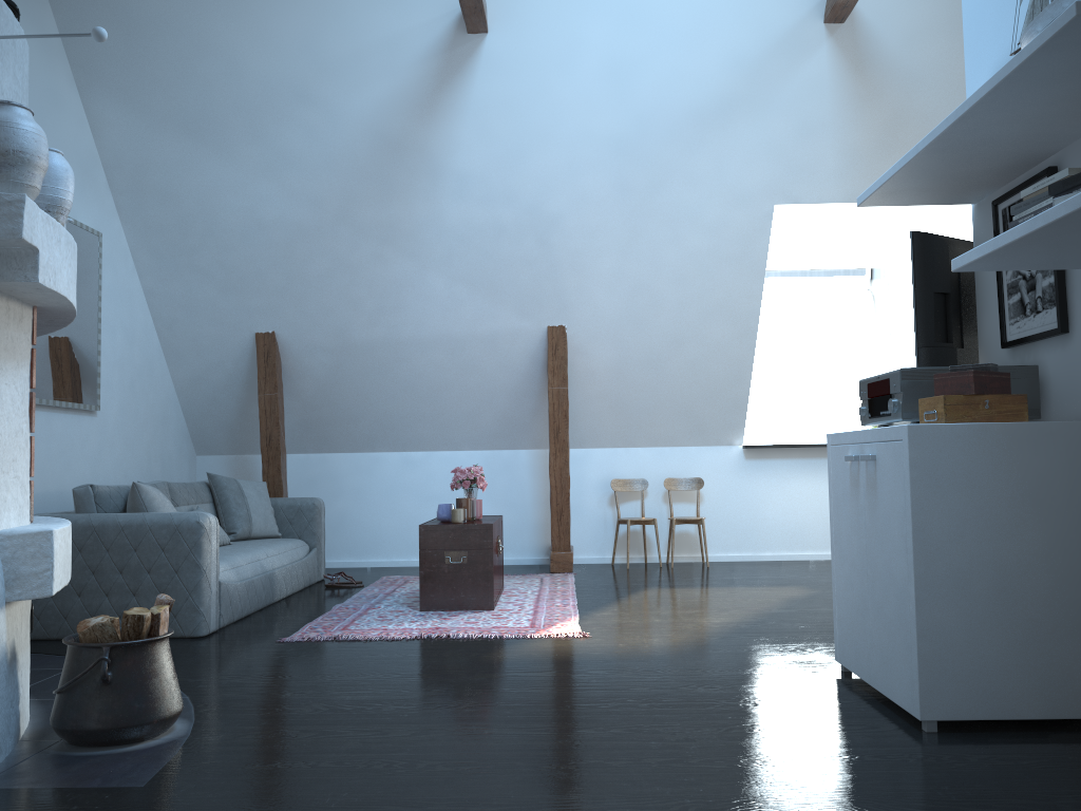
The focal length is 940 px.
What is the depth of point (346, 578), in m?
6.62
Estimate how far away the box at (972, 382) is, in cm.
302.1
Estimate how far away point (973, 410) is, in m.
2.97
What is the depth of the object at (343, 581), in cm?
650.4
